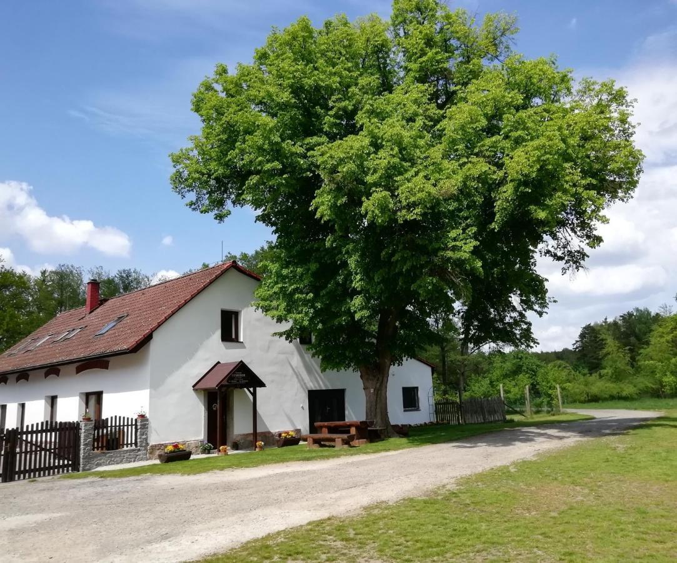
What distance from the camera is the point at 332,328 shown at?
19.2 metres

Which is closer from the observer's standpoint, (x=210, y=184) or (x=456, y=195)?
(x=456, y=195)

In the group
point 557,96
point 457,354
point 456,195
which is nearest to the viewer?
point 456,195

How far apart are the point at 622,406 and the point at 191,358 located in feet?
117

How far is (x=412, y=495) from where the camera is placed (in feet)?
30.2

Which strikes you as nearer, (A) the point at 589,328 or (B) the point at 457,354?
(B) the point at 457,354

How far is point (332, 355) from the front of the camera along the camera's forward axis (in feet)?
64.4

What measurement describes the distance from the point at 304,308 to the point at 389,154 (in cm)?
605

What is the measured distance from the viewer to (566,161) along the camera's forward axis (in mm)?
15625

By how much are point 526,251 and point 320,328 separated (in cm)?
742

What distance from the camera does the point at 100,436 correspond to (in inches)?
671

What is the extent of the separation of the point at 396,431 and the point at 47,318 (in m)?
45.3

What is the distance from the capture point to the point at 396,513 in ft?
26.0

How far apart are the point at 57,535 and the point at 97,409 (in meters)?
13.8

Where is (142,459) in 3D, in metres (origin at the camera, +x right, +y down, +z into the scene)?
(-6.42, 5.84, 17.66)

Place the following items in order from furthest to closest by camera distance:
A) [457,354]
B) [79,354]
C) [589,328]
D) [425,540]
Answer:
1. [589,328]
2. [457,354]
3. [79,354]
4. [425,540]

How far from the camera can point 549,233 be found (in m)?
18.4

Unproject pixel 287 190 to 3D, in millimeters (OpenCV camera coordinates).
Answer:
(-1616, -2902, 17156)

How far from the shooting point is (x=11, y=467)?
1423cm

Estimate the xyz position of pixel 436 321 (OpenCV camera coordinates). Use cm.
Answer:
(399, 161, 2184)

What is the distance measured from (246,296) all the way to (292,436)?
592 centimetres

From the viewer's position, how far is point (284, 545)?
658 cm
